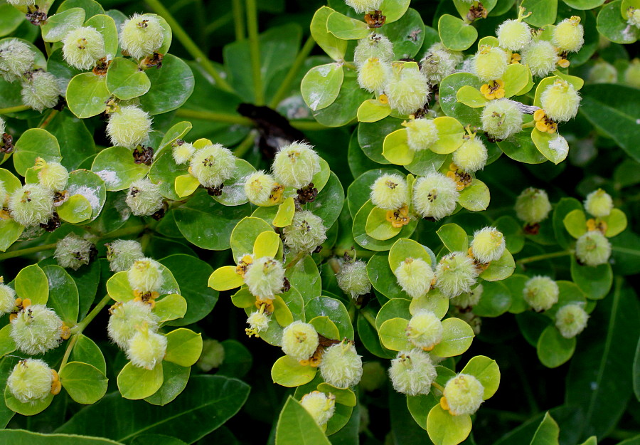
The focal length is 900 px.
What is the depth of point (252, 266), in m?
0.116
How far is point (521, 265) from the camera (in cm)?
14.1
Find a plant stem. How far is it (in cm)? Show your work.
Position in the image: (292, 72)
Endpoints: (272, 107), (313, 38)
Size in the image = √((313 − 272)² + (107 − 38)²) = 80 px
Actual size ≈ 1.4 cm
Distance from the camera = focal length × actual size / size in the image = 900 × 1.4 / 80 = 15.8 cm
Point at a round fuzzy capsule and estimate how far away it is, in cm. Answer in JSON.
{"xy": [36, 330], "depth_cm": 11.7}
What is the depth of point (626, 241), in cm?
15.4
